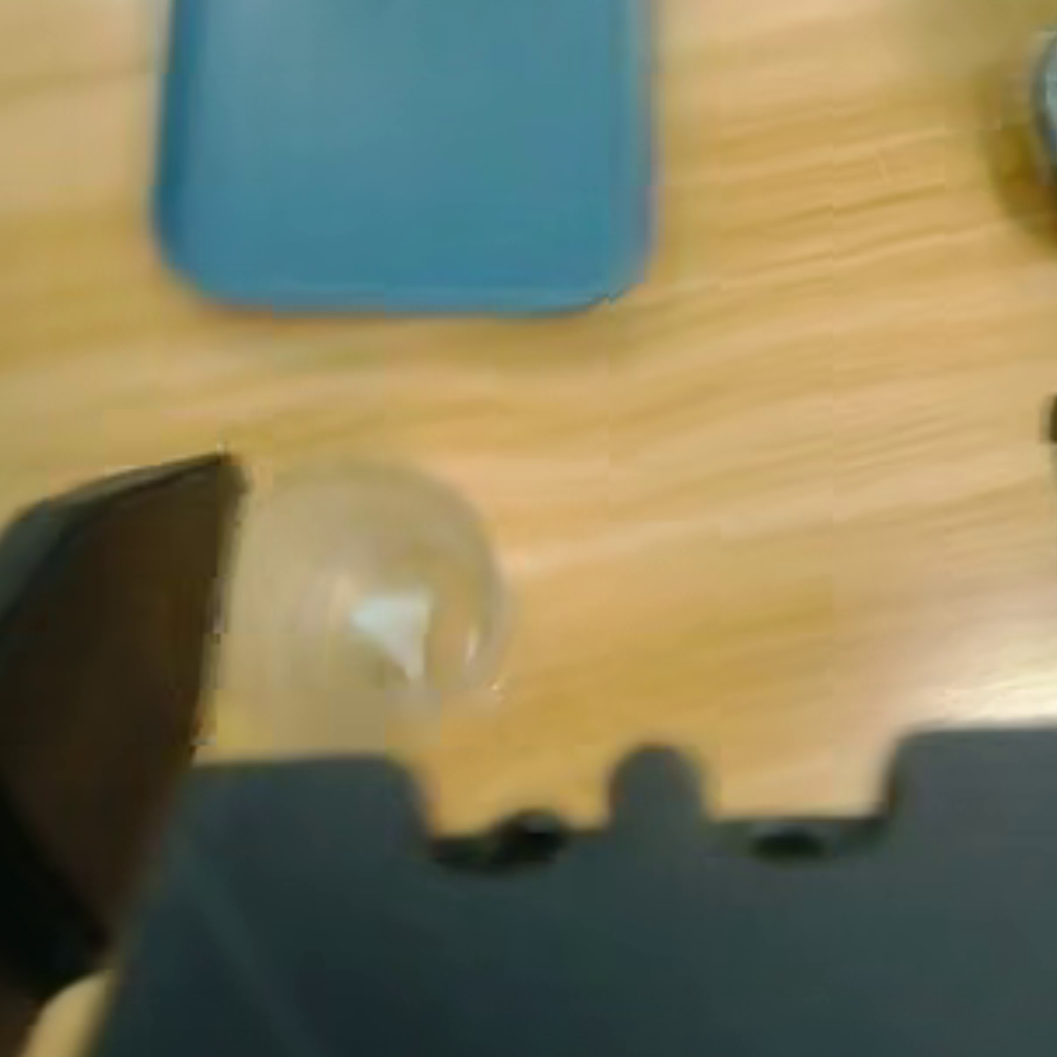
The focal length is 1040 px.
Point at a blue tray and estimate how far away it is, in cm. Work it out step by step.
Location: (404, 124)
Edge pixels: (173, 17), (645, 17)
Apparent size = 645 - 173 = 472 px
Real size ≈ 17.0 cm
Depth = focal length · real size / apparent size = 1040 · 17.0 / 472 = 37.5 cm
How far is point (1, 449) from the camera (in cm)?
34.4
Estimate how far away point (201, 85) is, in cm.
36.9
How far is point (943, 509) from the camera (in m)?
0.35
